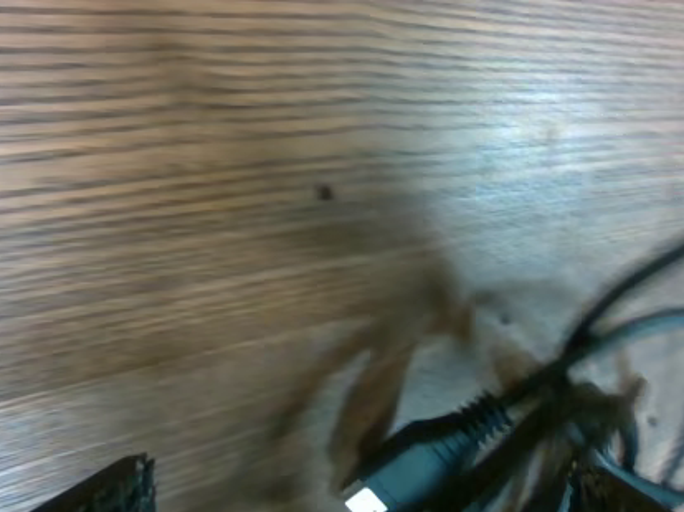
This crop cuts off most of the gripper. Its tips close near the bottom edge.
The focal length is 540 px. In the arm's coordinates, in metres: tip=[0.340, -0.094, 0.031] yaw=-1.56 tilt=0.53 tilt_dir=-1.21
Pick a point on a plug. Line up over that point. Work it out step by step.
Plug: pixel (433, 446)
Where the gripper would land: (278, 386)
Error right in the picture ~ 0.037 m
Error up in the picture ~ -0.017 m
Picture right, in the arm's axes = (cos(yaw), sin(yaw)) = (cos(-1.56), sin(-1.56)) = (0.011, -1.000)
Picture up, in the arm's axes = (-sin(yaw), cos(yaw)) = (1.000, 0.011)
Move = error right * picture right + error up * picture up = 0.037 * (0.011, -1.000) + (-0.017) * (1.000, 0.011) = (-0.017, -0.037) m
Goal = tip + move = (0.340, -0.094) + (-0.017, -0.037) = (0.323, -0.131) m
Length of the move = sqrt((-0.017)**2 + (-0.037)**2) = 0.041 m
Lined up before moving (within 0.02 m)? 0.041 >= 0.02, so no
